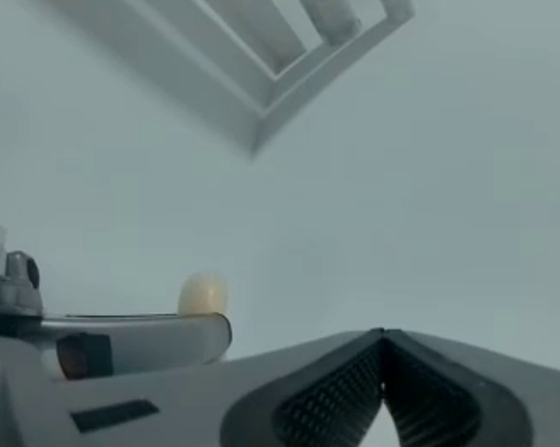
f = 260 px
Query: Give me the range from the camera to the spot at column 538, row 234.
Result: About 10.4 in
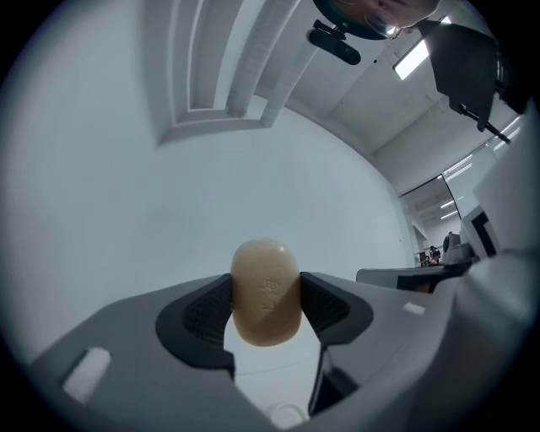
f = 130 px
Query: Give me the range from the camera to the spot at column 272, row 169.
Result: About 24.0 in
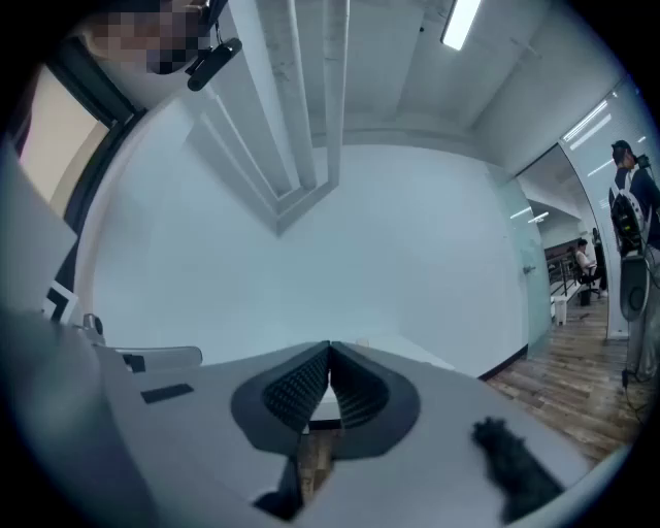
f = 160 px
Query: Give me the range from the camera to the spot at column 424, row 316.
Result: About 40.6 in
